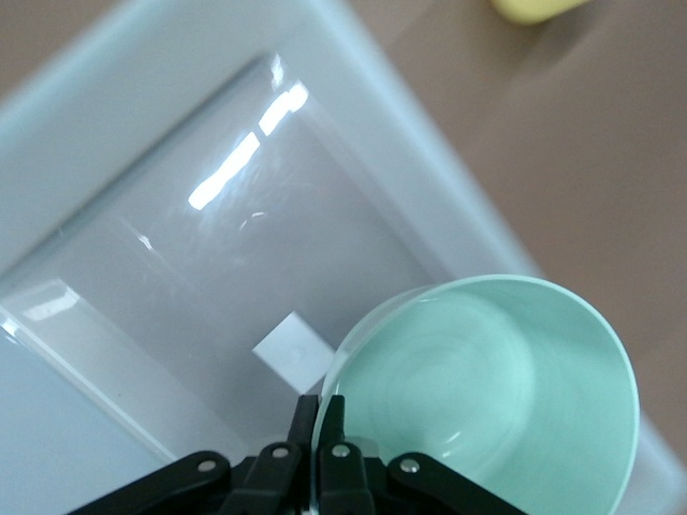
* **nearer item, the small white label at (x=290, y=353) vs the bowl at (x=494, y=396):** The bowl
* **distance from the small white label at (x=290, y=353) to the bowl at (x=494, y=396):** 13.0 cm
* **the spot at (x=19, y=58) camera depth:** 22.1 cm
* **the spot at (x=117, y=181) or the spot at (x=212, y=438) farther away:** The spot at (x=212, y=438)
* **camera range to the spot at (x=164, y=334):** 25.8 cm
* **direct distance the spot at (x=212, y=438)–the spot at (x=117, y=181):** 17.2 cm
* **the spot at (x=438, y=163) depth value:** 26.1 cm
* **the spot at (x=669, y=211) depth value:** 28.9 cm
